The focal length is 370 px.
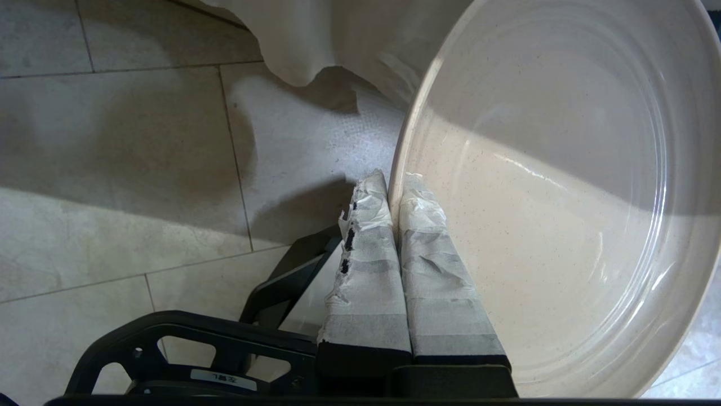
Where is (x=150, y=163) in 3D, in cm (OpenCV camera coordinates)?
(-34.6, -6.6, 57.7)

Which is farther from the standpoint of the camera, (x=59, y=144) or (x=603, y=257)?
(x=59, y=144)

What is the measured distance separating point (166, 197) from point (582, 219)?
0.60m

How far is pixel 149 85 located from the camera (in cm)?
55.5

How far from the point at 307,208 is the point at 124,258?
316mm

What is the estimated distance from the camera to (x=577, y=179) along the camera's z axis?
183 mm

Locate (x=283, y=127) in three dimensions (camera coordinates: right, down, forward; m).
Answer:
(-0.147, -0.137, 0.647)

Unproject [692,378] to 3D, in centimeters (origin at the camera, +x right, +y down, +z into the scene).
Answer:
(91.5, 49.1, 101.5)

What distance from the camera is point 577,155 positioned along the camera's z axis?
0.591 ft

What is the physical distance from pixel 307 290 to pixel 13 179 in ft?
1.50

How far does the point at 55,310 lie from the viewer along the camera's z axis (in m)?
0.55

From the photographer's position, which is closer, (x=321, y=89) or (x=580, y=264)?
(x=580, y=264)

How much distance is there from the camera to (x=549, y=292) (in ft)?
0.61

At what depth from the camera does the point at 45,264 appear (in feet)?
1.77

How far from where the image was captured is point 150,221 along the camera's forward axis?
0.59 meters

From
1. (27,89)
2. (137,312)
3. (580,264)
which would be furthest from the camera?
(137,312)

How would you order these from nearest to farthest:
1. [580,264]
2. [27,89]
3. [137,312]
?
[580,264] < [27,89] < [137,312]

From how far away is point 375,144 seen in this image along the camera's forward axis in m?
0.71

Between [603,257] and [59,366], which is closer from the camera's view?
[603,257]

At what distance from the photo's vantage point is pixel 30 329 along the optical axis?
1.778 ft

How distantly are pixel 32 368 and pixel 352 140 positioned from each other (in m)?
0.64

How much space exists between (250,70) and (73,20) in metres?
0.24

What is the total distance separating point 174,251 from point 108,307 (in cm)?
13.2
